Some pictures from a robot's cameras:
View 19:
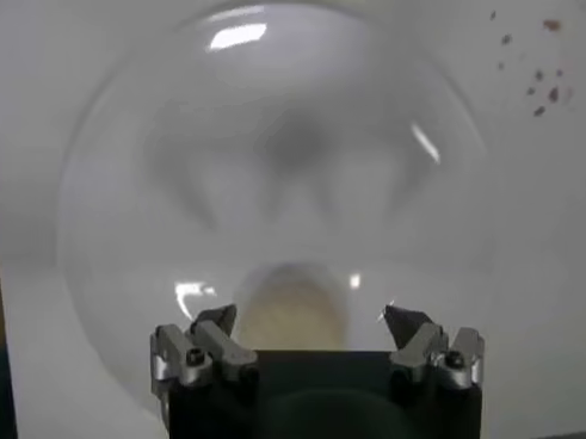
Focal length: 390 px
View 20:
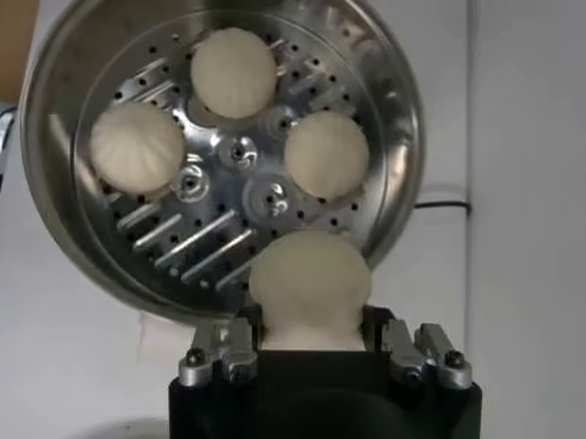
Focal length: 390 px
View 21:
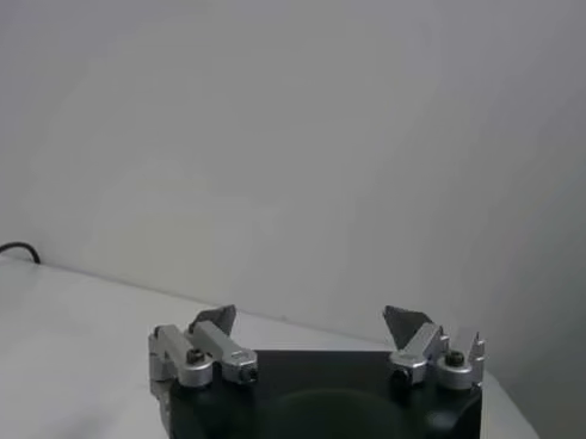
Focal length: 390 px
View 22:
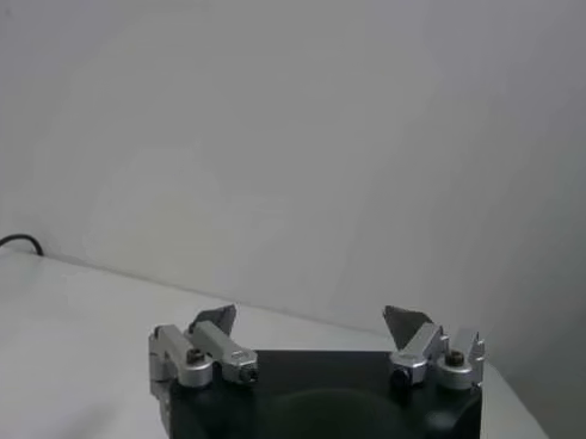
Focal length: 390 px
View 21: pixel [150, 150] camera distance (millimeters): 526
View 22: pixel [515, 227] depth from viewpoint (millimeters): 496
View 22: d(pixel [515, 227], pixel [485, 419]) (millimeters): 238
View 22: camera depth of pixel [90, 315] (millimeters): 435
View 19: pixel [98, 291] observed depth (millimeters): 278
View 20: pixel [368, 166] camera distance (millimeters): 348
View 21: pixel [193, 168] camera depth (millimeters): 524
